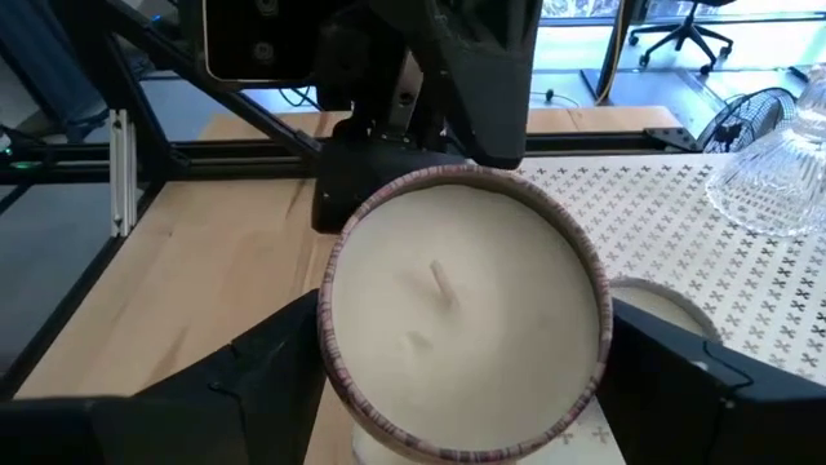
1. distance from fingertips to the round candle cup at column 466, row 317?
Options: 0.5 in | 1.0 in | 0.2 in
1.0 in
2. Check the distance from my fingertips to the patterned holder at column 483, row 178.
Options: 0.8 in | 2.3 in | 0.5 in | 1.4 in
1.4 in
